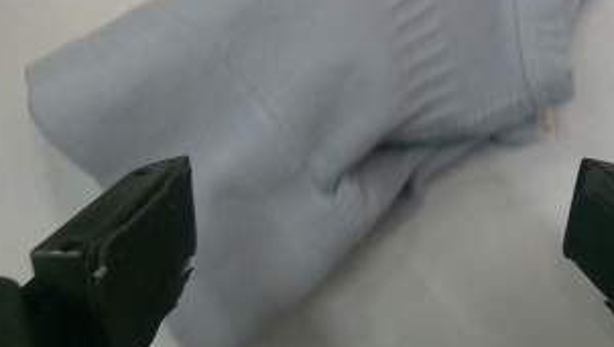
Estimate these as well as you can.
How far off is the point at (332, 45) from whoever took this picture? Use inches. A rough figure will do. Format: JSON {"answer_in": 5}
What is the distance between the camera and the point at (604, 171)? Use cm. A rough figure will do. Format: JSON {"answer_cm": 8}
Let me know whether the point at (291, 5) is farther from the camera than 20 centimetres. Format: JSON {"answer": false}
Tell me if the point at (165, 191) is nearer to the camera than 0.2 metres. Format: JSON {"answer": true}
